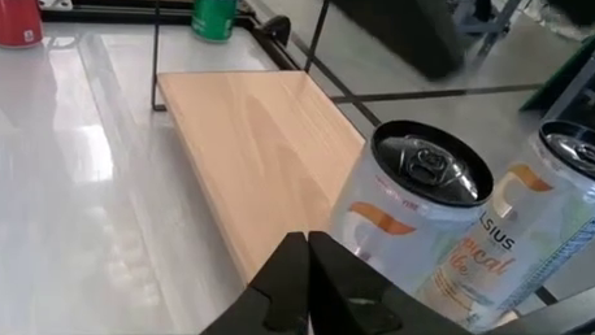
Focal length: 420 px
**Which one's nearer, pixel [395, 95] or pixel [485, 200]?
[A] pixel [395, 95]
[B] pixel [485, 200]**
[B] pixel [485, 200]

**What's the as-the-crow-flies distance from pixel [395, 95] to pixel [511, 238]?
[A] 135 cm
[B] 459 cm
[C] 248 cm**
[C] 248 cm

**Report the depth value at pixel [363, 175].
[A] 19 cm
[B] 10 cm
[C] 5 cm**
[A] 19 cm

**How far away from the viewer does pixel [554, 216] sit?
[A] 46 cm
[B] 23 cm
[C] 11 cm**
[B] 23 cm

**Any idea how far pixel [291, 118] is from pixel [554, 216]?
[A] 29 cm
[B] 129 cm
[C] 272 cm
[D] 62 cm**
[A] 29 cm

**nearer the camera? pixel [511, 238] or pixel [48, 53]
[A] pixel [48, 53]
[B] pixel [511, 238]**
[B] pixel [511, 238]

